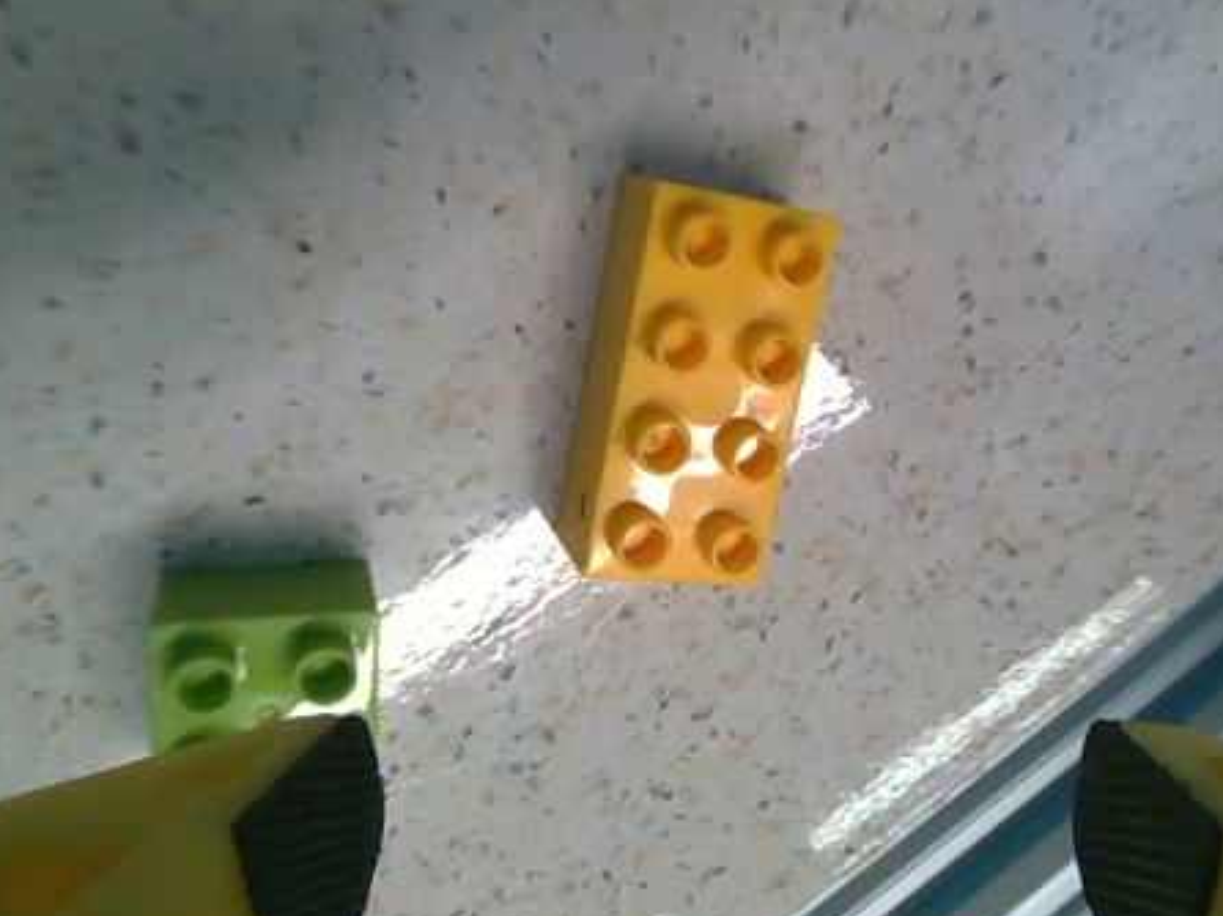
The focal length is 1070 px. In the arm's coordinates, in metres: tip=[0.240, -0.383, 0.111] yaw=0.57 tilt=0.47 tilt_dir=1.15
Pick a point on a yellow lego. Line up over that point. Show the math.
Yellow lego: pixel (717, 275)
Where the gripper would land: (504, 470)
Offset right in the image ≈ 0.031 m
Offset up in the image ≈ 0.034 m
Image right, in the arm's axes = (cos(yaw), sin(yaw)) = (cos(0.57), sin(0.57)) = (0.842, 0.540)
Image up, in the arm's axes = (-sin(yaw), cos(yaw)) = (-0.540, 0.842)
Move = offset right × image right + offset up × image up = 0.031 × (0.842, 0.540) + 0.034 × (-0.540, 0.842) = (0.008, 0.045) m
New position = tip + move = (0.240, -0.383) + (0.008, 0.045) = (0.248, -0.338) m
Distance to move = √(0.008² + 0.045²) = 0.046 m
Lined up to begin with (within 0.02 m)? 0.046 ≥ 0.02, so no
